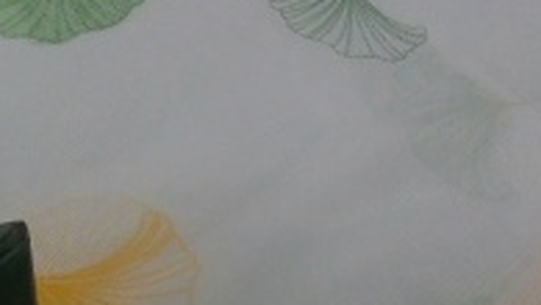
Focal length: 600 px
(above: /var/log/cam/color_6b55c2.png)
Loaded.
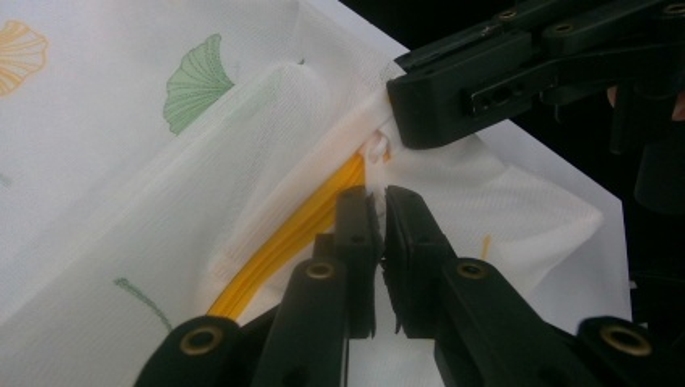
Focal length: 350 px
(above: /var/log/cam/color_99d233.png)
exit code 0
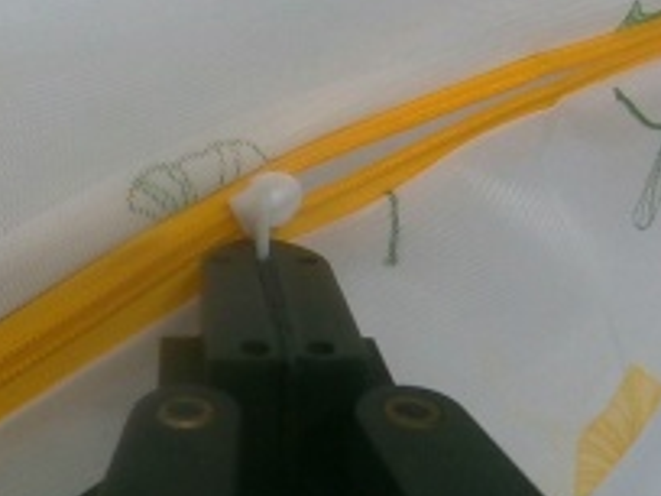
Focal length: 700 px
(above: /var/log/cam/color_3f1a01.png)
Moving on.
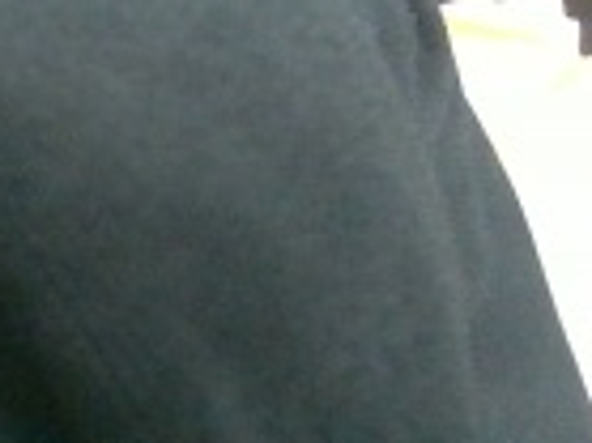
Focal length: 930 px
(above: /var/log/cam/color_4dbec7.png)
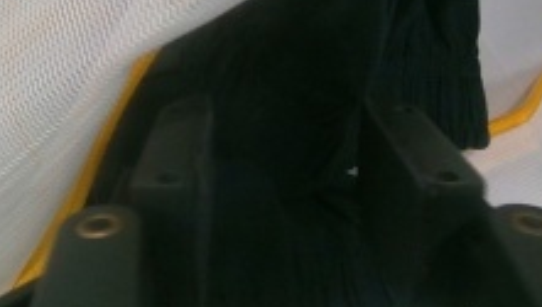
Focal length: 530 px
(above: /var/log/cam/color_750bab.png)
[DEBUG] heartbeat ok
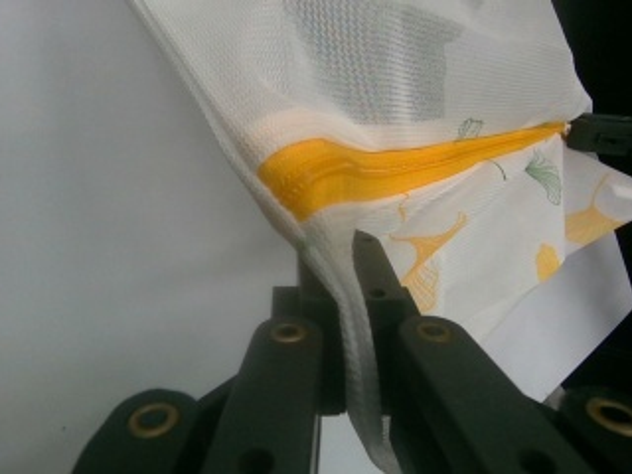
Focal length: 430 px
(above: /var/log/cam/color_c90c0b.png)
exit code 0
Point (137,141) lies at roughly 17 cm from the camera.
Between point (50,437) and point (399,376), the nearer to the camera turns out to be point (399,376).
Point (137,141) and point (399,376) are 15 cm apart.
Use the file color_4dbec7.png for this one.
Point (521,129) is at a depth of 44 cm.
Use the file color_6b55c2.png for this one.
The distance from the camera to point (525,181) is 17 cm.
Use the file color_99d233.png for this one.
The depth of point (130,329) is 12 cm.
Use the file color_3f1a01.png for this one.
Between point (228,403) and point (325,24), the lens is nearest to point (228,403).
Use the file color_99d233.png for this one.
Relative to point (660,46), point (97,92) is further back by 3 cm.
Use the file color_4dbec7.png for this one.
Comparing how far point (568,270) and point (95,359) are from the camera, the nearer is point (95,359).
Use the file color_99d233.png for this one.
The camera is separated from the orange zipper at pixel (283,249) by 13 cm.
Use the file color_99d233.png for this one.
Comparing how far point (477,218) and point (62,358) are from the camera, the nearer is point (62,358).
